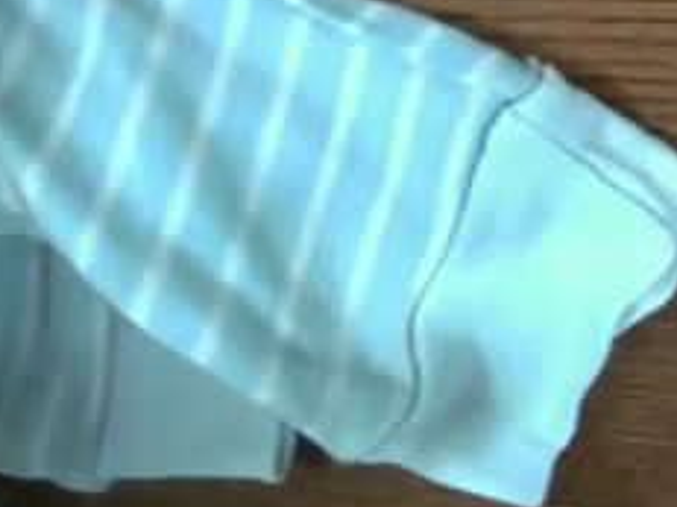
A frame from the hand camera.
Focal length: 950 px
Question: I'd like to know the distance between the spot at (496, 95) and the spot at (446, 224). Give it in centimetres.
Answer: 2.3 cm.

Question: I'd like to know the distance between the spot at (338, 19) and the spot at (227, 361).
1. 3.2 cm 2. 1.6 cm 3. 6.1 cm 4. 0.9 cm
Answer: 3

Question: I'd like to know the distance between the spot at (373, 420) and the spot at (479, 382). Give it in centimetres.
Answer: 1.9 cm.

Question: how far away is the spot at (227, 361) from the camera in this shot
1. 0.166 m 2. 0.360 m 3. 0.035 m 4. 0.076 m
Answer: 1

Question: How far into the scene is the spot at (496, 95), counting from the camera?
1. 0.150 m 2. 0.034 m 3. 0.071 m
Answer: 1

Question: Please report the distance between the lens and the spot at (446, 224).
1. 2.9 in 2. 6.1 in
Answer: 2

